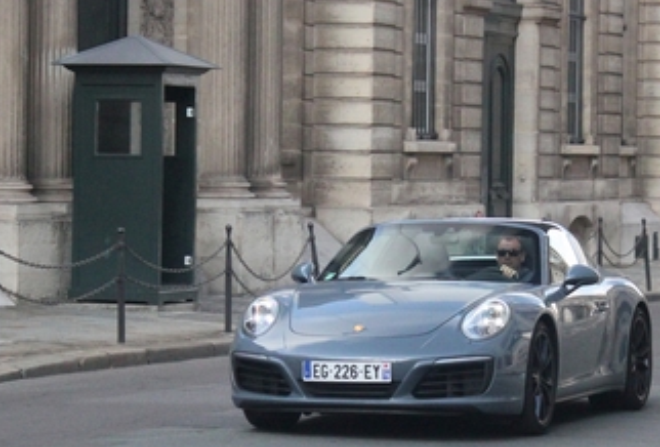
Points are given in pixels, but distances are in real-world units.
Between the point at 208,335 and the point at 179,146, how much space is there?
4.43m

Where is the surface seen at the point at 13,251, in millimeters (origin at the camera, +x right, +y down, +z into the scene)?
(-3365, 294, 23312)

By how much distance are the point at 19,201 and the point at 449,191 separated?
11046mm

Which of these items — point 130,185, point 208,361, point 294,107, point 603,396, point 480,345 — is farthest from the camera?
point 294,107

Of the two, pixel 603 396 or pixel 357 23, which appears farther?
pixel 357 23

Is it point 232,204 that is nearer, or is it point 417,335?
point 417,335

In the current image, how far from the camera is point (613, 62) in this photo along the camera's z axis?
40179 mm

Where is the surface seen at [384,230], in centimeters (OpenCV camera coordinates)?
(36, 5, 1439)

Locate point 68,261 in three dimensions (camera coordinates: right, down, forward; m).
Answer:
(-2.87, 0.42, 24.06)

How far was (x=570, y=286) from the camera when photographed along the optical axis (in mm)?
13902

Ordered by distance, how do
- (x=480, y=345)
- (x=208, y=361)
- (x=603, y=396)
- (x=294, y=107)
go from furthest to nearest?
(x=294, y=107)
(x=208, y=361)
(x=603, y=396)
(x=480, y=345)

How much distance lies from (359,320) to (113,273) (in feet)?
37.8

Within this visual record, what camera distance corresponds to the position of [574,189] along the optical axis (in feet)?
126

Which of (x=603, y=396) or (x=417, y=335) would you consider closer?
(x=417, y=335)

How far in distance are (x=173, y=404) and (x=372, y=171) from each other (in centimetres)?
1573

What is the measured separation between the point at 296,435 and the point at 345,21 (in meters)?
18.0

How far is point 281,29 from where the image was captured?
95.2 feet

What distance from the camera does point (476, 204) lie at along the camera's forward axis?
34.4 meters

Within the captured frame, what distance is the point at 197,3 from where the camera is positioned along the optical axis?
27.2 metres

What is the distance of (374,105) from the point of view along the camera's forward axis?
3059cm

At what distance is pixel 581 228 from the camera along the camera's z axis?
1513 inches

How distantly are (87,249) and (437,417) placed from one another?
1059 centimetres

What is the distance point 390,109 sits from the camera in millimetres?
31092
